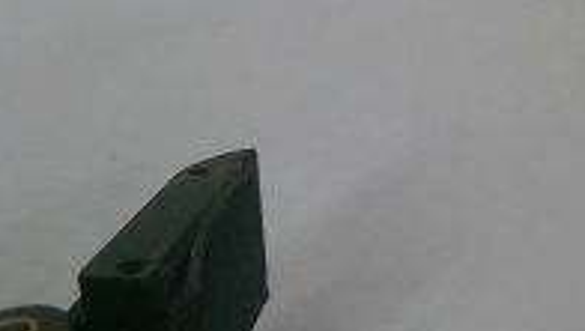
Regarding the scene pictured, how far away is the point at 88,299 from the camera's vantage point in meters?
0.07

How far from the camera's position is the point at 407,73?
0.19 m

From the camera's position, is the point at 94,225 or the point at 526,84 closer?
the point at 94,225

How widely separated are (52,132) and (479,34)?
0.418 ft

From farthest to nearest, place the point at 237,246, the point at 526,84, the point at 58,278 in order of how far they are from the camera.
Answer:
1. the point at 526,84
2. the point at 58,278
3. the point at 237,246

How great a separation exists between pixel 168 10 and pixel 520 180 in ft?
0.35

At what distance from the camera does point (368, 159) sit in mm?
171

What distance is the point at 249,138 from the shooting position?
16.7cm

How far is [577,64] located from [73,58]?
0.15 meters

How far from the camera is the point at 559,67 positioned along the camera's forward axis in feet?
0.67

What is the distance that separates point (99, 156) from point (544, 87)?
0.431 feet

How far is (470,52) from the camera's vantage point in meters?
0.20

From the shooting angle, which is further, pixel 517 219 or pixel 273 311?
pixel 517 219

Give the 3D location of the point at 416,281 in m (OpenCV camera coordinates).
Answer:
(0.030, 0.028, 0.155)

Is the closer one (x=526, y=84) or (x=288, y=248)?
(x=288, y=248)

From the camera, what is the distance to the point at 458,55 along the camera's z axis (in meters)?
0.20

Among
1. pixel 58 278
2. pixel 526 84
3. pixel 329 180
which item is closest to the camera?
pixel 58 278

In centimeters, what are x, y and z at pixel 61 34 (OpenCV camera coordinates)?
(-5.5, -3.2, 17.3)

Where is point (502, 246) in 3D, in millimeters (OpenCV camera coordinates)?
(56, 21, 165)

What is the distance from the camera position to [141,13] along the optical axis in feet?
0.59

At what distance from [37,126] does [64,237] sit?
0.093ft

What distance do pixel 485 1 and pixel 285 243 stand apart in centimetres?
11.6

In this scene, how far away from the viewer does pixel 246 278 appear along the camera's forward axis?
0.308ft
